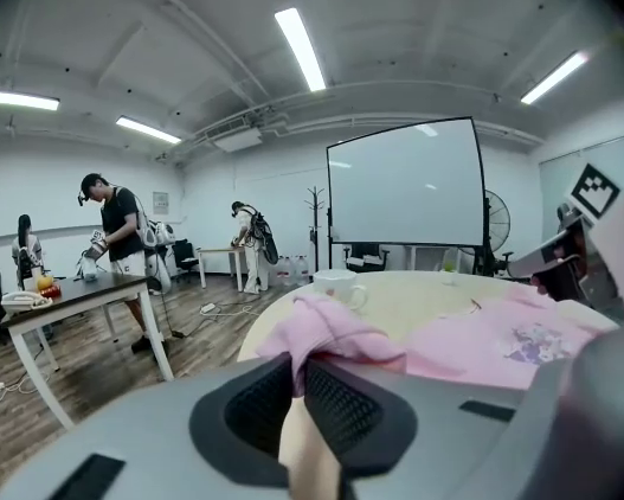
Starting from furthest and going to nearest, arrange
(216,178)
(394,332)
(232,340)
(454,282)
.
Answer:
(216,178) → (232,340) → (454,282) → (394,332)

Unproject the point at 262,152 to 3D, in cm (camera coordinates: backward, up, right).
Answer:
(-347.2, 209.6, -101.2)

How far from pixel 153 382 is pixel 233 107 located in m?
4.19

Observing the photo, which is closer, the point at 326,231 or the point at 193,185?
the point at 326,231

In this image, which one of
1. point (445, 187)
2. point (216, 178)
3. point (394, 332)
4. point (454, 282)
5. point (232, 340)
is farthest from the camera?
point (216, 178)

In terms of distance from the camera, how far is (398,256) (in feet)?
9.99

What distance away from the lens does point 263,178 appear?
3.50 meters

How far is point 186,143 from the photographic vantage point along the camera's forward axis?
10.281 ft

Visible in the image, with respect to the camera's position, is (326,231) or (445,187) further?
(326,231)

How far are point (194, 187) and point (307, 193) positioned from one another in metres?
3.03

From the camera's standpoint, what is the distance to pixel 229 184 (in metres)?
3.71

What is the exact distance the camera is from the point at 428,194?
1.14 meters

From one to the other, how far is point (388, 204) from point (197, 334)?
2096 mm

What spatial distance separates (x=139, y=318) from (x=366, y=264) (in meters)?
2.69

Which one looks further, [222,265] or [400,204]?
[222,265]

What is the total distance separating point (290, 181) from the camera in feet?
11.09

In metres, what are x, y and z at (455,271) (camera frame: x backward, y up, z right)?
(-0.554, -0.068, 0.515)

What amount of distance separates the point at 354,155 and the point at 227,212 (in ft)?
10.69

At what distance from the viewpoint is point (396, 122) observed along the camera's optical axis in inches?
98.05

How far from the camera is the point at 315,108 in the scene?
2.86m

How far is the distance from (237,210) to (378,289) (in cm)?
265.1

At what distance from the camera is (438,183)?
108.6 cm

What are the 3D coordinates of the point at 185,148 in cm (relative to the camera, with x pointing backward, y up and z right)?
(-316.8, 235.2, -275.8)
